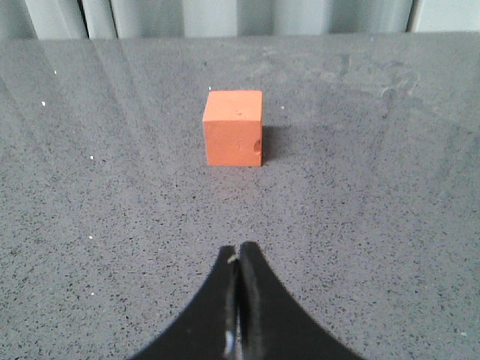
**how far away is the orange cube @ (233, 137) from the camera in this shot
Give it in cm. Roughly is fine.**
about 38 cm

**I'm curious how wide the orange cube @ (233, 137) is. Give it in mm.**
about 60 mm

